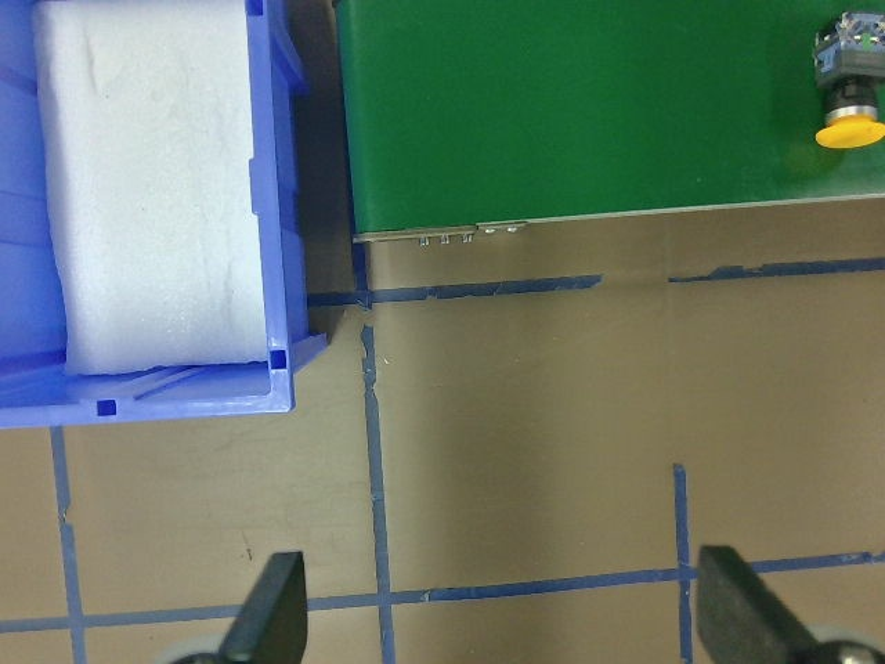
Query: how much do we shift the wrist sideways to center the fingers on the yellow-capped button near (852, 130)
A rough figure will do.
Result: right 25 cm
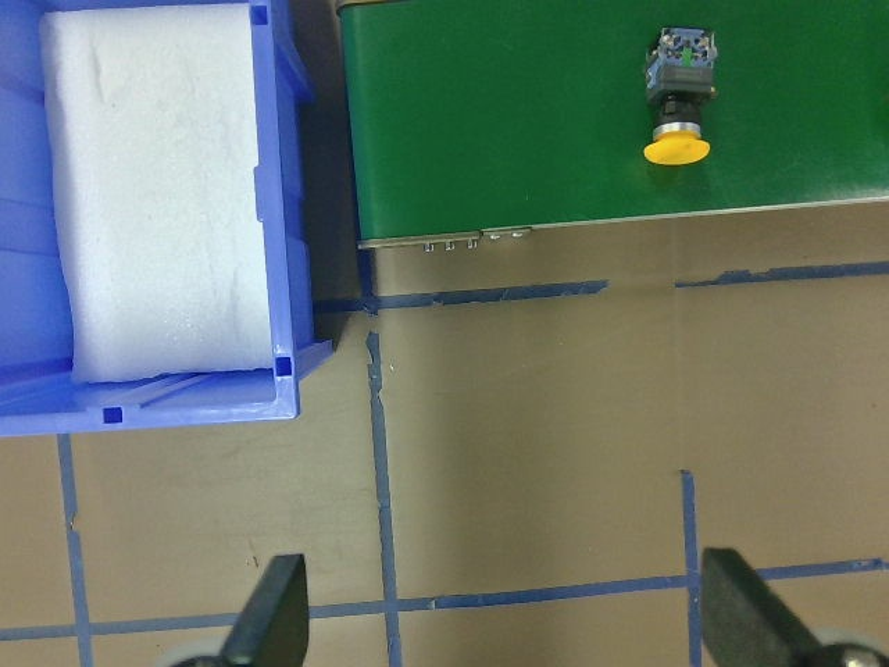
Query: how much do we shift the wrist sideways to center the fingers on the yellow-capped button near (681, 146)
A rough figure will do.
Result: right 13 cm
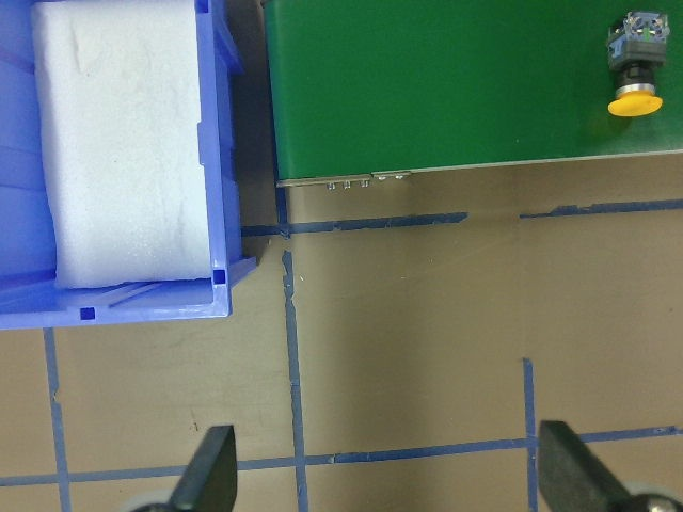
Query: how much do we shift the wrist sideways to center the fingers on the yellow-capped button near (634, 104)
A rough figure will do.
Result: right 23 cm
